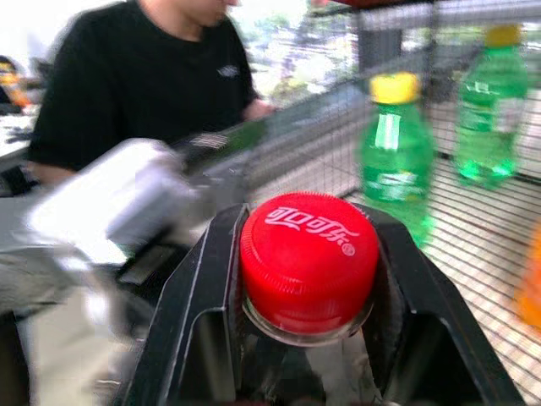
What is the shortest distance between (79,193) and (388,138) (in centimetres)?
21.1

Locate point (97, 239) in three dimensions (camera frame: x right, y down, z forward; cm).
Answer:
(-5.0, 1.1, 9.8)

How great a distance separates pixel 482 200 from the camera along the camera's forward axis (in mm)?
341

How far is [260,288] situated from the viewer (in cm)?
6.6

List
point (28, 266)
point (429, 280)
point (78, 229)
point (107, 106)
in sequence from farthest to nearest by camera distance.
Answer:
point (107, 106)
point (28, 266)
point (78, 229)
point (429, 280)

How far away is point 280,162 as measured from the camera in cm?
46.5

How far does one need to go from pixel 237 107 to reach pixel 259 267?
0.858 metres

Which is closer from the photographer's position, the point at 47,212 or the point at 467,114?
the point at 47,212

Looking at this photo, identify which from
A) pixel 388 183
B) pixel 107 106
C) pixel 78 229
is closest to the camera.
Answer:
pixel 78 229

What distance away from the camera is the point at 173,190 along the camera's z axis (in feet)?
0.370

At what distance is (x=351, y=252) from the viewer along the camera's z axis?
67 mm

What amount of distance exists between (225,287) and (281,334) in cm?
1.9

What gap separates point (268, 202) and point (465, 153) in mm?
344

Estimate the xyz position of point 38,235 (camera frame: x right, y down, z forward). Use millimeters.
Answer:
(-68, 10, 98)

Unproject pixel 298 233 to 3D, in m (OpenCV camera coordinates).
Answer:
(0.007, 0.007, 0.070)

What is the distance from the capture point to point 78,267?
103 mm

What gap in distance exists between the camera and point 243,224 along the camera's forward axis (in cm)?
8.0

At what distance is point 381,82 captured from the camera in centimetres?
23.9

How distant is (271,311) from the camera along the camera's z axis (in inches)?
2.66

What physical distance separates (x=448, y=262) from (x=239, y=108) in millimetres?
716

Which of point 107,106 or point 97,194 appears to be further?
point 107,106

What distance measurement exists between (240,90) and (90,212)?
0.842 metres
